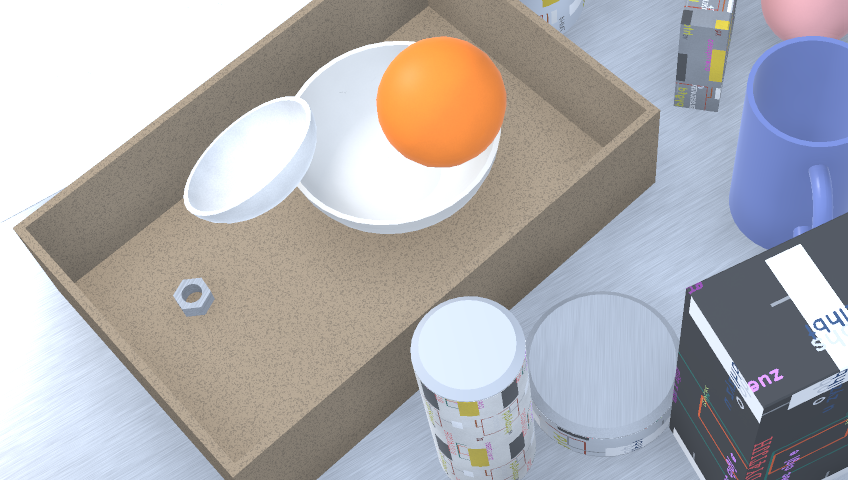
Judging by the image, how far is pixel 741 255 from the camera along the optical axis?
789mm

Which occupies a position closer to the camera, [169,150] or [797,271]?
[797,271]

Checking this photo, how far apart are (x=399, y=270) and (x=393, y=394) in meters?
0.086

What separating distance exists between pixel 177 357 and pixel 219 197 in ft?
0.311

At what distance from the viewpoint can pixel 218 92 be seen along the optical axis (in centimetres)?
80.3

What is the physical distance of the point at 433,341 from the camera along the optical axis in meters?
0.635

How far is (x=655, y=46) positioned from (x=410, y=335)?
27.4 cm

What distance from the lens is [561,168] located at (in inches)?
32.54

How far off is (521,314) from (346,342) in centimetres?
10.0

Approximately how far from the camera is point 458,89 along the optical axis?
0.738 meters

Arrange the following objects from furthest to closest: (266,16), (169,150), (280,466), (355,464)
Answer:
1. (266,16)
2. (169,150)
3. (355,464)
4. (280,466)

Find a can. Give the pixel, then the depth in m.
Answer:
(602,373), 0.725 m

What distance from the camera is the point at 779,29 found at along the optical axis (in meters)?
0.828

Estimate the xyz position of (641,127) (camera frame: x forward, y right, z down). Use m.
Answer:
(0.751, 0.118, -0.061)

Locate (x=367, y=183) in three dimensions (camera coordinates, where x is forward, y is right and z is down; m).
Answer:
(0.831, -0.034, -0.034)

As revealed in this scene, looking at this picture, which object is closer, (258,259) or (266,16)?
(258,259)

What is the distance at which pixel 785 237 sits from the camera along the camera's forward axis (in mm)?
771

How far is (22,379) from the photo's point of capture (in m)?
0.800
